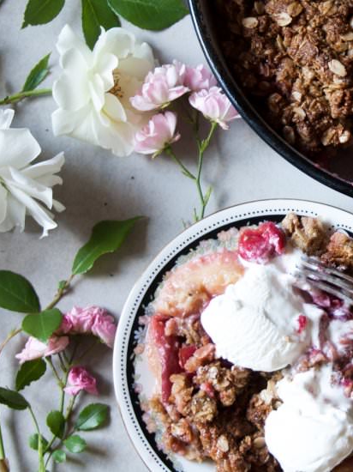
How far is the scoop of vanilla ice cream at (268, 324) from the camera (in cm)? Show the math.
Edge pixels: (217, 356), (292, 286)
Actual size ≈ 5.9 cm
Size in pixels = √((292 - 217)² + (356 - 286)²) = 103 px
Focal length ≈ 1240 px
Depth = focal length · actual size / size in pixels = 1240 · 5.9 / 103 = 71.0 cm
